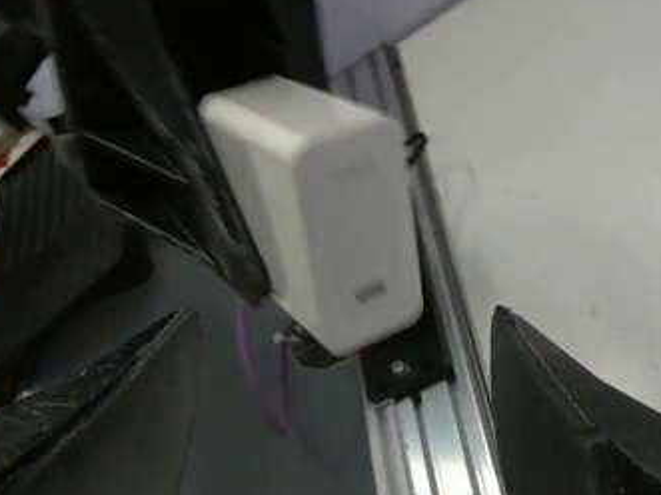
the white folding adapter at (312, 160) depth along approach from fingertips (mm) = 39
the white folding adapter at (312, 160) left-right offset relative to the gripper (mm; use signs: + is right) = -8
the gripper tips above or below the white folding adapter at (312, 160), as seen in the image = below
